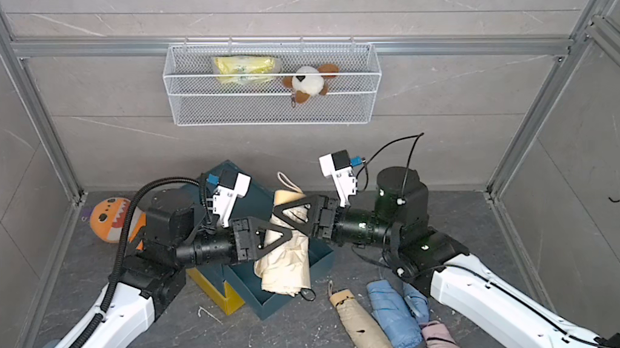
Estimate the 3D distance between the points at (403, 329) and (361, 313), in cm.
9.1
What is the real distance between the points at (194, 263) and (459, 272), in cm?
35.8
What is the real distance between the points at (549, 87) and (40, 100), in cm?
117.7
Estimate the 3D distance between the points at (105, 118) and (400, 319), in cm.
84.1
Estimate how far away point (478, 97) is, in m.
1.047
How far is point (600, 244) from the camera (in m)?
0.901
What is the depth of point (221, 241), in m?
0.648
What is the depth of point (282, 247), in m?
0.689
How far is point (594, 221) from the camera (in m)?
0.928
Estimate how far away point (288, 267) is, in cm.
68.1
